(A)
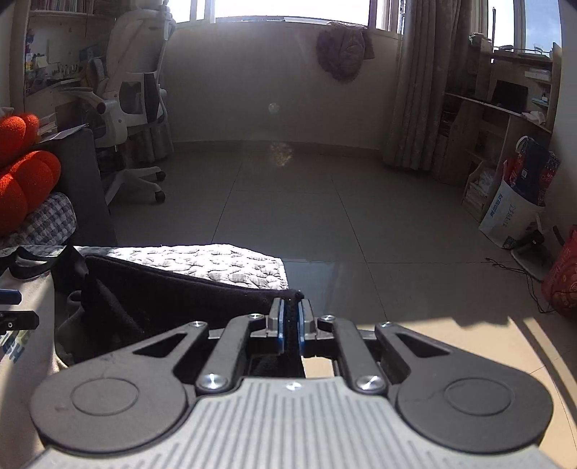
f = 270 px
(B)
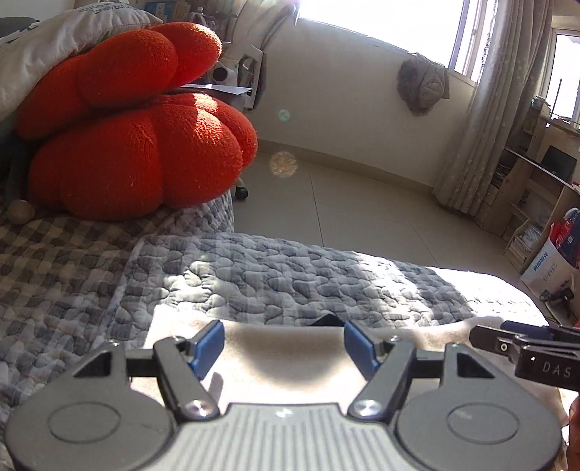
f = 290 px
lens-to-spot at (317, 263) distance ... 0.32 m
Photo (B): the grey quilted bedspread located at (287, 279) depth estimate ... 0.28 m
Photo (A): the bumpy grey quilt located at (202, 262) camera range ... 0.33 m
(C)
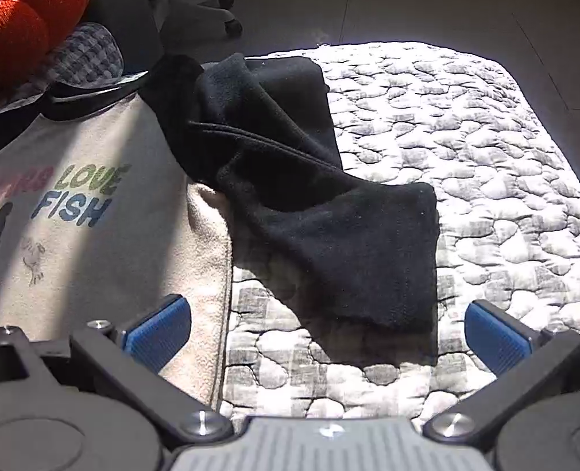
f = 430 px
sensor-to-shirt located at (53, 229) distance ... 0.27 m
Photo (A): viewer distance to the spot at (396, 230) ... 1.21 m
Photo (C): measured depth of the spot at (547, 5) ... 1.22 m
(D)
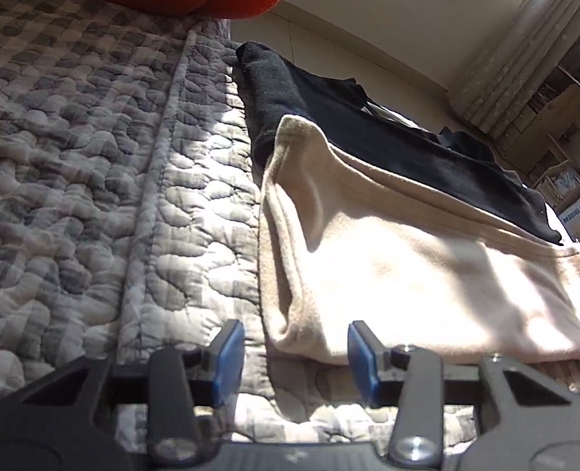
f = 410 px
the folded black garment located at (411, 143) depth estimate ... 0.39 m
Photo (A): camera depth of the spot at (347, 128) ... 1.95 m
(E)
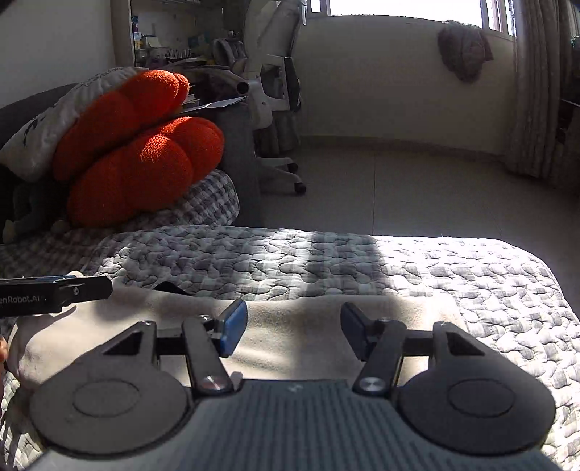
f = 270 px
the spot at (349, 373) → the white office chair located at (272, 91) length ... 1.22 m
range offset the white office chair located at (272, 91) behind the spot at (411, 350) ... 1.01 m
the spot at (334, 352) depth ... 0.17 m
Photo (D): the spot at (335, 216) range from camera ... 0.25 m
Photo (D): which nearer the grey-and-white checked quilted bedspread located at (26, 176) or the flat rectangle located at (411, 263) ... the grey-and-white checked quilted bedspread
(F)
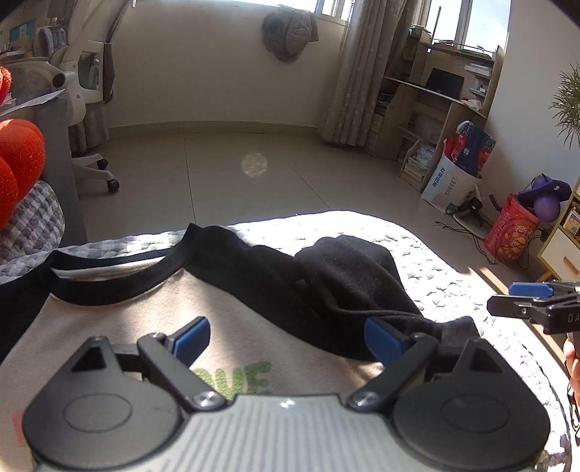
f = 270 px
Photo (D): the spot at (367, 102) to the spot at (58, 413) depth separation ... 0.36 m
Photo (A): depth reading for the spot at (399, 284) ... 0.90 m
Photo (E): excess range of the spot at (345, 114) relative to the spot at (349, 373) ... 1.73 m
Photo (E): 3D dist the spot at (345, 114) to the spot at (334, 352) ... 2.04 m
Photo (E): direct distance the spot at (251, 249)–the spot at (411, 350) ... 0.24 m
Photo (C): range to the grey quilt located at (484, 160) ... 0.25 m
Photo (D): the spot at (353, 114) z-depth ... 0.36 m
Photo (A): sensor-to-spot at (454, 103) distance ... 1.58 m
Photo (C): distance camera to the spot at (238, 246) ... 0.24 m
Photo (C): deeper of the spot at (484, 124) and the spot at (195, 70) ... the spot at (195, 70)
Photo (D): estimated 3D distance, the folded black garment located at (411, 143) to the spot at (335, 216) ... 0.19 m
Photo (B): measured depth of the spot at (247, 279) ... 0.26 m
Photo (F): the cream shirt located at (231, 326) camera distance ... 0.19 m
